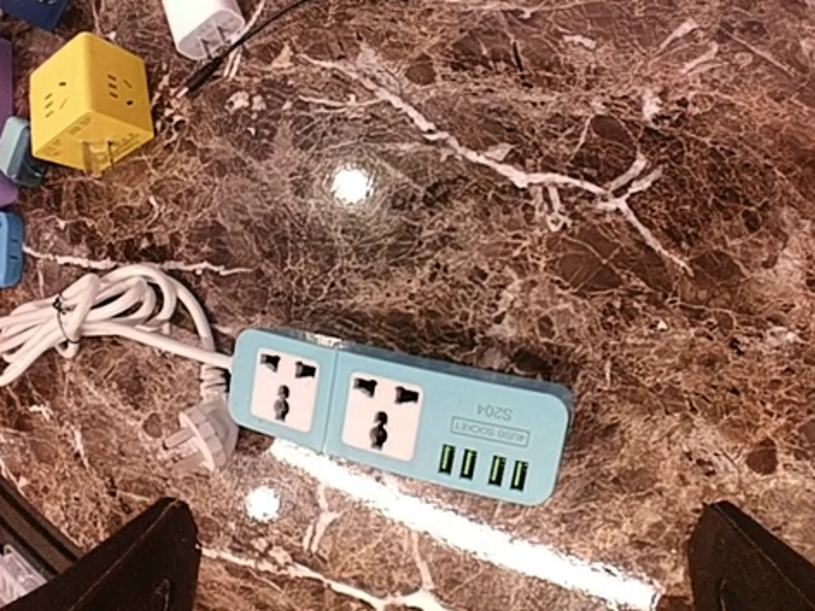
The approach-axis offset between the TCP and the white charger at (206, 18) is 26.7 cm.
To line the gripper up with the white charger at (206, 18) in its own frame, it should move 13.8 cm to the left and 7.3 cm up.
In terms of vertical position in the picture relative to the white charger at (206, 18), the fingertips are further down.
